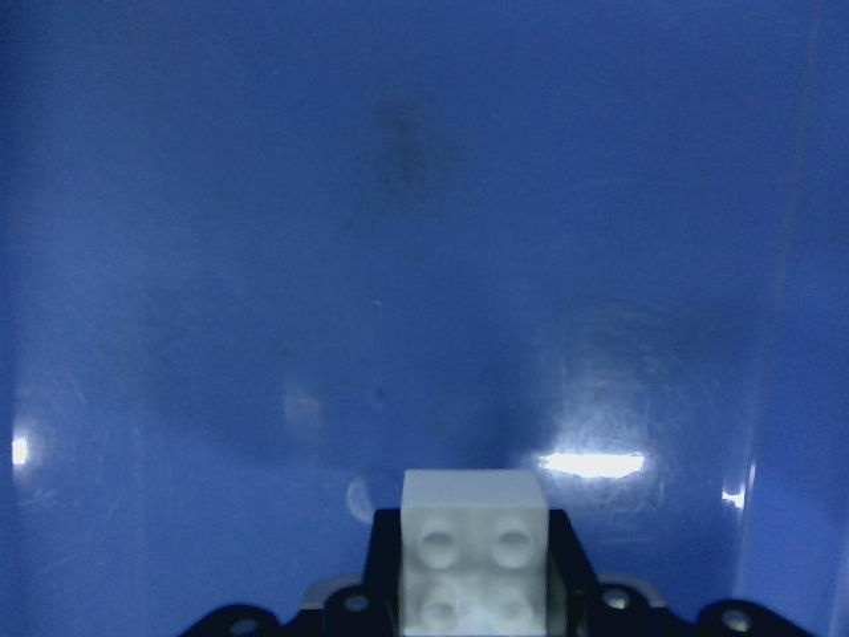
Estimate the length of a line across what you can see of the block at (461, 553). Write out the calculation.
Physical size ≈ 3.1 cm
Edges: (402, 553), (545, 553)
Apparent size = 545 − 402 = 143 px
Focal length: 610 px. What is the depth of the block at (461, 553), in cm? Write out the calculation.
Distance from the camera = focal length × physical size ÷ apparent size = 610 × 3.1 ÷ 143 = 13.2 cm
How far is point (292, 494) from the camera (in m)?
0.17
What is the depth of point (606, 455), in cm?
16.9
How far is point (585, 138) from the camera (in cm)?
15.6
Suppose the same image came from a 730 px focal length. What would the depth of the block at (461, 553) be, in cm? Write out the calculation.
Distance from the camera = focal length × physical size ÷ apparent size = 730 × 3.1 ÷ 143 = 15.8 cm
